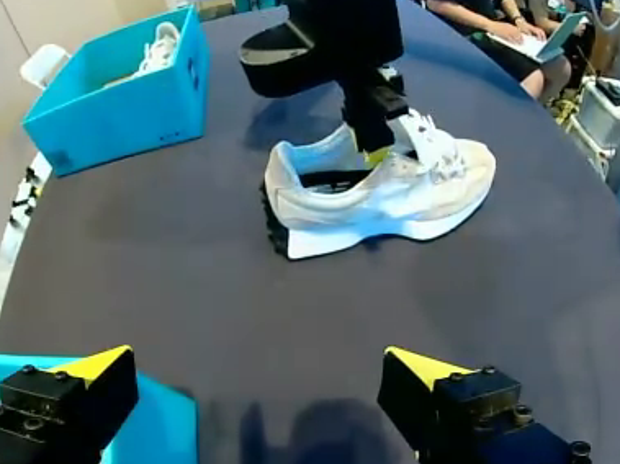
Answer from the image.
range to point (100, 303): 36.3 centimeters
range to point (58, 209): 47.1 centimeters
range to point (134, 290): 37.3 centimeters
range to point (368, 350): 31.8 centimeters
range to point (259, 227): 41.6 centimeters
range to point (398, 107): 21.3 centimeters
